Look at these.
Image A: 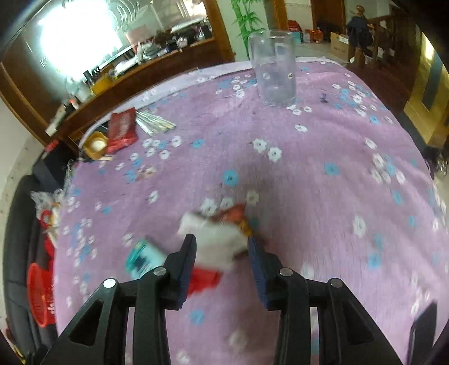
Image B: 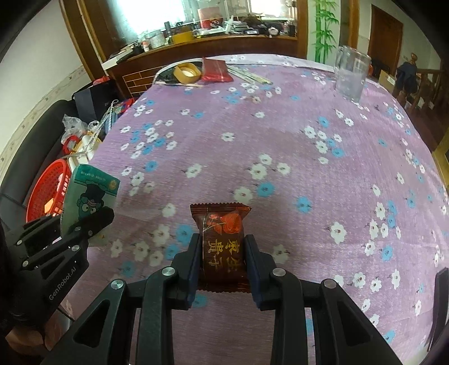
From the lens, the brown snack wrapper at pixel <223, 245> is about 0.105 meters away.
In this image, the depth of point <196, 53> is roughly 0.634 meters.
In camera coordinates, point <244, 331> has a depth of 0.135 meters.
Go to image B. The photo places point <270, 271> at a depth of 0.074 meters.
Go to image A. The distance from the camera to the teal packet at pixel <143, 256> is 0.202 meters.
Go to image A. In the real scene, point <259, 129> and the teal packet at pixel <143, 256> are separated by 0.272 meters, point to point.
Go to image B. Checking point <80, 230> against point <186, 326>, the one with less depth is point <80, 230>.
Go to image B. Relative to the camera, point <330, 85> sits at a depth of 0.347 meters.
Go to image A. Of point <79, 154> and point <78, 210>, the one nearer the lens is point <78, 210>.
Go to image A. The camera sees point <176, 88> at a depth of 0.439 meters.
